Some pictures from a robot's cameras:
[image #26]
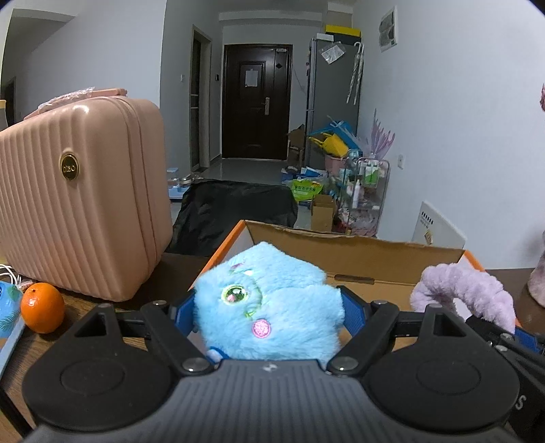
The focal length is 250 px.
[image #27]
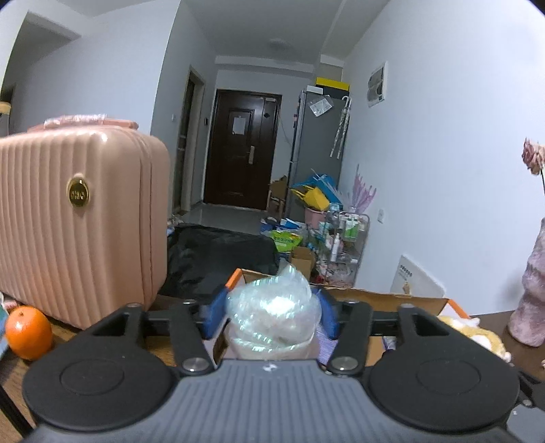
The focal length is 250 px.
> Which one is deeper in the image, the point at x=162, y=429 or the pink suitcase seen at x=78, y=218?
pink suitcase seen at x=78, y=218
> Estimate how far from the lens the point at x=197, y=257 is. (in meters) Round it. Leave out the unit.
1.03
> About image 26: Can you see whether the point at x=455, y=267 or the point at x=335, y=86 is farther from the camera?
point at x=335, y=86
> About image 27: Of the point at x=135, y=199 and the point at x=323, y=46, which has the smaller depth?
point at x=135, y=199
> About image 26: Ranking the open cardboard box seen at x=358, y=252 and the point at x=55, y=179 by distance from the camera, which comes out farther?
open cardboard box seen at x=358, y=252
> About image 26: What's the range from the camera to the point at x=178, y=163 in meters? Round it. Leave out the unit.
2.81
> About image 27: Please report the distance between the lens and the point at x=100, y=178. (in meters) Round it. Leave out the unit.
0.18
